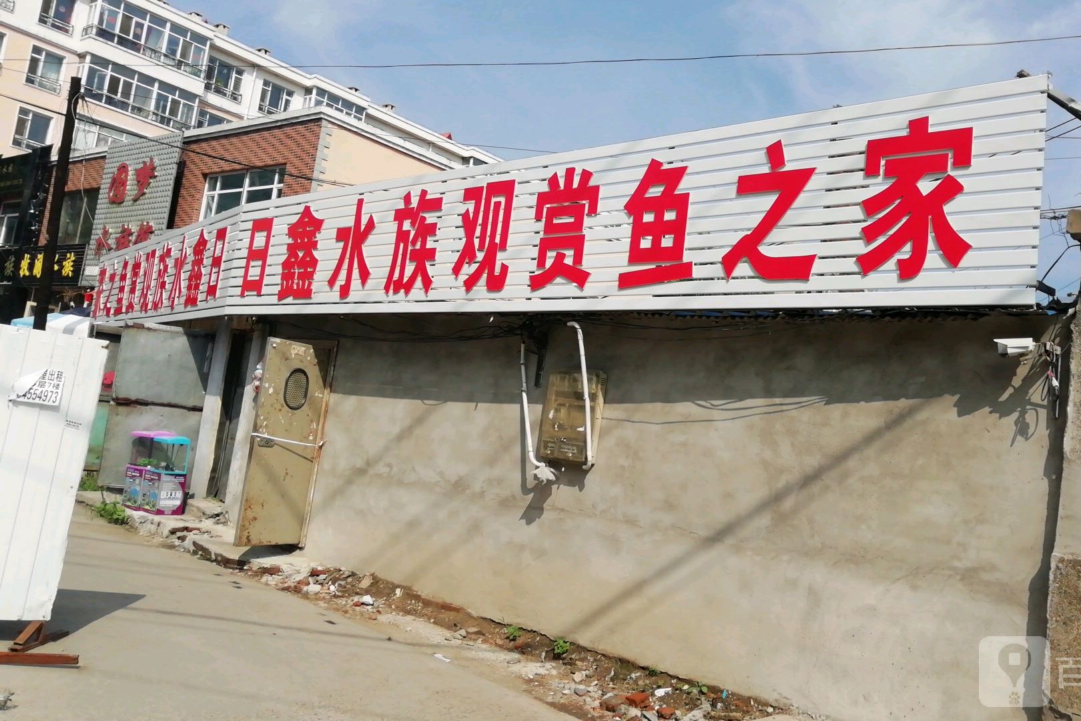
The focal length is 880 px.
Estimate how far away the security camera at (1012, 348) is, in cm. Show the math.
Opposite edges: (996, 347), (1036, 346)
Real span ≈ 25.5 cm
Apparent span = √((1036 - 996)² + (347 - 346)²) = 40 px
Distance = focal length · real span / apparent span = 880 · 25.5 / 40 = 561.0 cm
